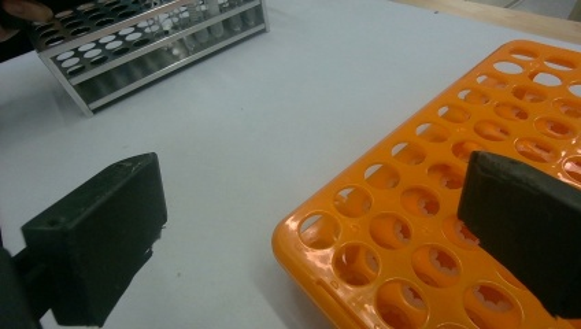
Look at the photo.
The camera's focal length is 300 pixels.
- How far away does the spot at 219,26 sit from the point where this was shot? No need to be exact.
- 36 centimetres.
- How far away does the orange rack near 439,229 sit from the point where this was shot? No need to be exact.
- 13 centimetres.
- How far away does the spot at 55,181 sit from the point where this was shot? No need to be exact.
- 25 centimetres.
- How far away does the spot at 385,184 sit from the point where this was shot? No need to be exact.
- 15 centimetres.
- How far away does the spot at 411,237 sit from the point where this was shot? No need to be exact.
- 13 centimetres.
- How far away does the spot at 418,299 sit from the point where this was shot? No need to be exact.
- 12 centimetres.
